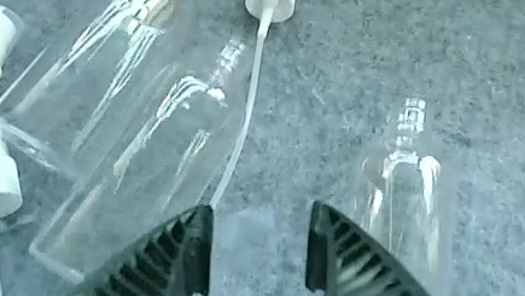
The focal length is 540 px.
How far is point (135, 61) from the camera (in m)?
0.245
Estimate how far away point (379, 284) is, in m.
0.100
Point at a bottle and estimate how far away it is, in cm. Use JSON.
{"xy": [403, 189], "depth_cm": 23.8}
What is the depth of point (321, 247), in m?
0.115
